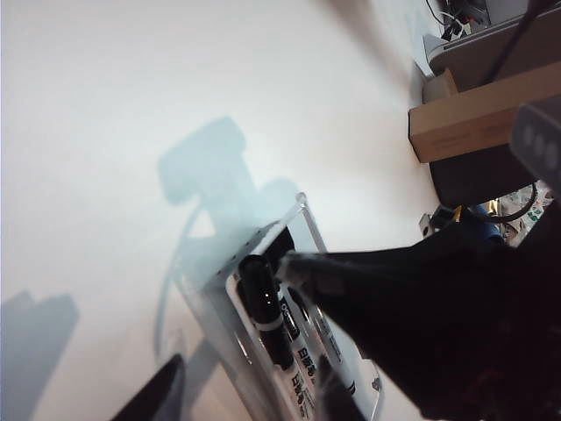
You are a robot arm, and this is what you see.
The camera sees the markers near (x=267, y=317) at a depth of 18.8 centimeters.
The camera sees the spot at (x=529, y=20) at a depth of 61.8 centimeters.
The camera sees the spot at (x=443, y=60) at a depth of 74.4 centimeters.
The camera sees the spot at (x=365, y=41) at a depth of 52.3 centimeters.
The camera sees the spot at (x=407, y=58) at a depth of 69.9 centimeters.
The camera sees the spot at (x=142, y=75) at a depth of 20.7 centimeters.
